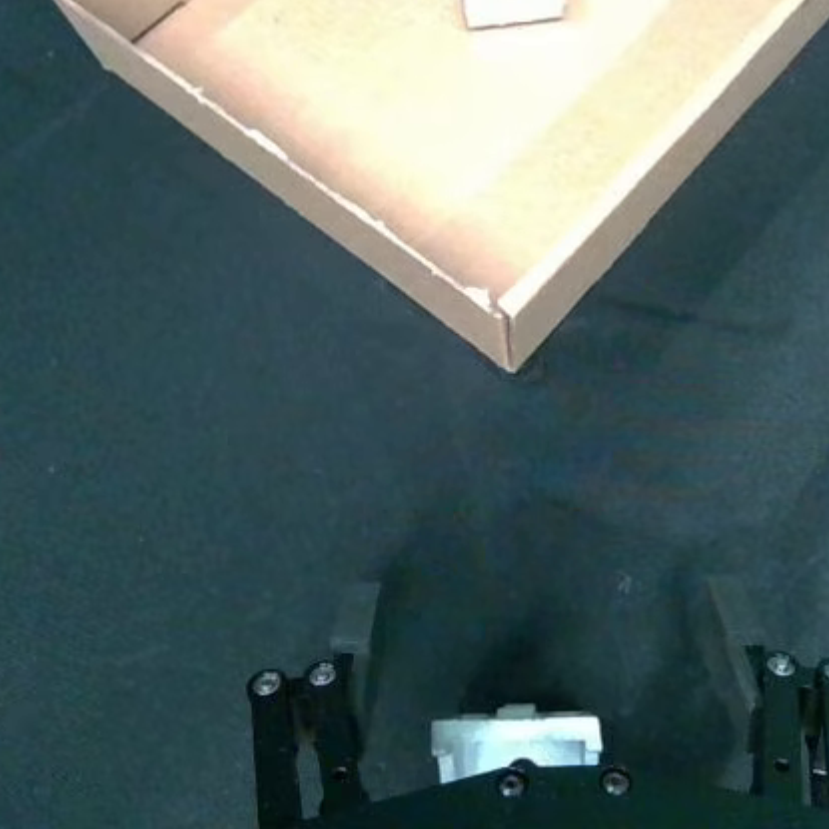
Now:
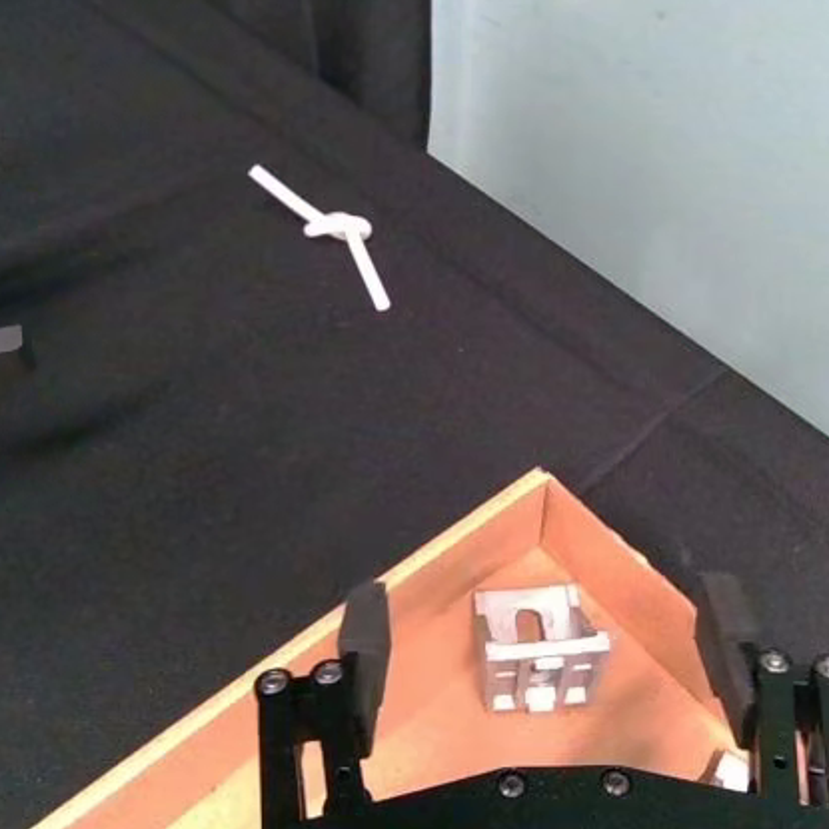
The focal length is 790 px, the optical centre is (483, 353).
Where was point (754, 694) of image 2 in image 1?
on the gripper
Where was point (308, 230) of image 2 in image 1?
out of view
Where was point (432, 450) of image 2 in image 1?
out of view
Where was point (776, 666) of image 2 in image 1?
on the gripper
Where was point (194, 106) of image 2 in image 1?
out of view
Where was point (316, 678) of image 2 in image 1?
on the gripper
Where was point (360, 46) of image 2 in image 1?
out of view
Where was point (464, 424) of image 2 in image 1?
out of view
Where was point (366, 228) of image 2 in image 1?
out of view
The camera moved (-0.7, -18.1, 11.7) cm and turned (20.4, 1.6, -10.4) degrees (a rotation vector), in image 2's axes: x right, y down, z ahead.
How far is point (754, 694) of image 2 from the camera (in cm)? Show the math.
Same point in image 1: it moves with the camera, so can't triangulate
Estimated depth ≈ 14.2 cm
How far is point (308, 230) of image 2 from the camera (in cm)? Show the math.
Same point in image 1: out of view, so can't triangulate
Estimated depth ≈ 39.3 cm
